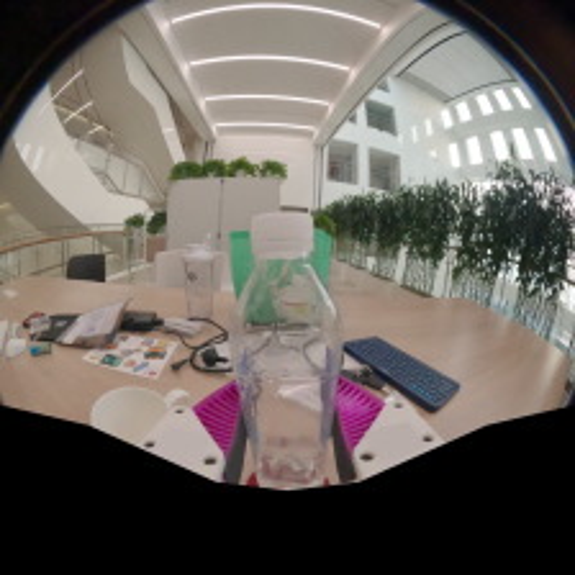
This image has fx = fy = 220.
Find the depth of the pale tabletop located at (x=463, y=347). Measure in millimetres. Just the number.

459

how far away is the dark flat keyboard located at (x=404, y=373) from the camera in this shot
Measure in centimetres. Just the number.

35.9

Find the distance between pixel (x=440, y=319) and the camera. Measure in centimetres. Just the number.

69.7

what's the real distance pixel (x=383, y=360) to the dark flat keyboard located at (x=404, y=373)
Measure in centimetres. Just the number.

5.8

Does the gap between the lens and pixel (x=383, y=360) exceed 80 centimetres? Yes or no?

No.

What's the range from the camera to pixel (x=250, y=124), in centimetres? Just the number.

572.1

